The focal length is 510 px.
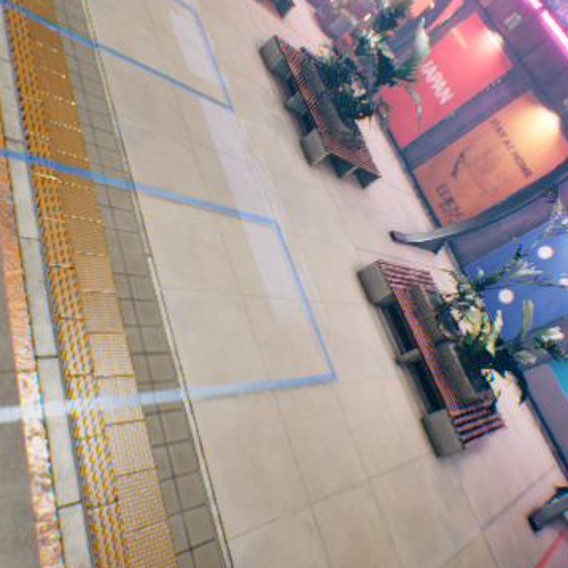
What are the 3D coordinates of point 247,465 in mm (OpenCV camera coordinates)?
(-450, 2151, 6192)

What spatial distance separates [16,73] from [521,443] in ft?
44.6

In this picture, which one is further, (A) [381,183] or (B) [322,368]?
(A) [381,183]

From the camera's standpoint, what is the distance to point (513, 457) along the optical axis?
12518 millimetres

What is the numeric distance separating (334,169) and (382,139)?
6.06 m

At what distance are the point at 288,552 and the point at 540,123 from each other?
1454 cm

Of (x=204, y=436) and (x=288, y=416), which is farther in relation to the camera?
(x=288, y=416)

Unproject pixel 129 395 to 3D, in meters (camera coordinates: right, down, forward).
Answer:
(-1.66, 1.17, 5.45)

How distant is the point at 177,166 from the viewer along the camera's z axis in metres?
8.07

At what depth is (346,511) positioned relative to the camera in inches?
280

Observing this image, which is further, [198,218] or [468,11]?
[468,11]

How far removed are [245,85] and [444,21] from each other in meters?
9.72

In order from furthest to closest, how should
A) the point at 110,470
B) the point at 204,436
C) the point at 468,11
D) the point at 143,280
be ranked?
the point at 468,11 > the point at 143,280 > the point at 204,436 > the point at 110,470

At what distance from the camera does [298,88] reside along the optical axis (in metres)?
12.5

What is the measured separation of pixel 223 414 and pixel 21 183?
3.60 m

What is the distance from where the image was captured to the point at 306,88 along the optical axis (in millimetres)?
12885

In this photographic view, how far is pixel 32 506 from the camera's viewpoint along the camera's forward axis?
428 centimetres

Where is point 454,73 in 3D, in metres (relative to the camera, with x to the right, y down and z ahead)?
(5.78, -7.20, 17.21)

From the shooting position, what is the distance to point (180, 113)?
8926mm

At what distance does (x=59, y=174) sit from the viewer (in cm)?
618

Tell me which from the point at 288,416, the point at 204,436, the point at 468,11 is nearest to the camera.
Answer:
the point at 204,436

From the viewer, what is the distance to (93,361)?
5304mm

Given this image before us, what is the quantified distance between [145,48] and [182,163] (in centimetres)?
269
